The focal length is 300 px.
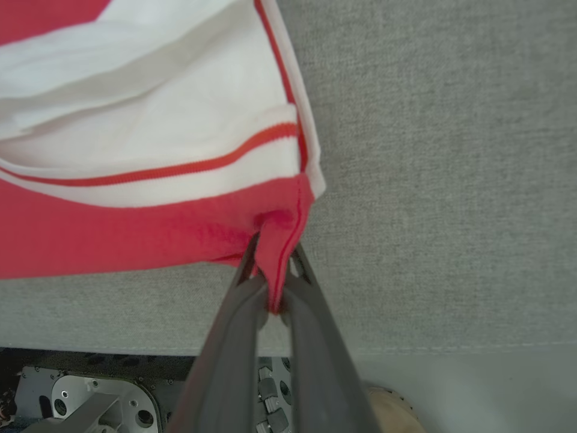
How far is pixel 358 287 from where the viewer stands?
123 mm

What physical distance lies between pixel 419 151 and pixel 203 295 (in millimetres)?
106

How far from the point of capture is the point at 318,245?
11.9 cm

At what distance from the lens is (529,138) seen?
0.108m

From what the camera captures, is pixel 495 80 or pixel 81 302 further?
pixel 81 302

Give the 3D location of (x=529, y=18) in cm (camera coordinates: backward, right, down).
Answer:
(-10.2, 8.0, -6.6)

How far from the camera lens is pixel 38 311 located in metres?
0.142

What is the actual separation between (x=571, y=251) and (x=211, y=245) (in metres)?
0.137

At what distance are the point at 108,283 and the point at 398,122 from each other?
0.473 feet

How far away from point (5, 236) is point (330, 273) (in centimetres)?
15.6

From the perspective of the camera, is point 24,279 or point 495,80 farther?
point 24,279

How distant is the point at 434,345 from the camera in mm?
127

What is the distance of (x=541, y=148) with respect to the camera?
0.108 m

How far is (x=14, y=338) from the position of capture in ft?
0.493

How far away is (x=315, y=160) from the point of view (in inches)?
4.36

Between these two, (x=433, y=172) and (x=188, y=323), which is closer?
(x=433, y=172)

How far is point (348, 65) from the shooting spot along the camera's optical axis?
4.17 inches

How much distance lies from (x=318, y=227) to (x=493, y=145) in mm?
68

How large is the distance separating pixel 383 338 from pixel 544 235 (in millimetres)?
71

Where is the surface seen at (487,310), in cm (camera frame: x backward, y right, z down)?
(-12.2, 7.8, 3.7)

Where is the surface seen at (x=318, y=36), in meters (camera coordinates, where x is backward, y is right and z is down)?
(-0.105, 0.010, -0.063)
